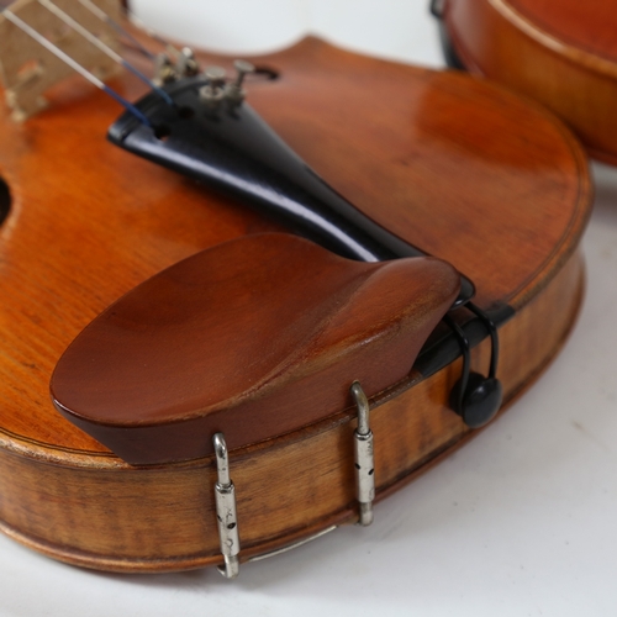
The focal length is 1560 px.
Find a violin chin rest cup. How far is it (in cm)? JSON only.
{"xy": [247, 344], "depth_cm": 40.3}
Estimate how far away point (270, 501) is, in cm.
42.0
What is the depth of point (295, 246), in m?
0.44
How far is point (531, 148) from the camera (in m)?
0.51
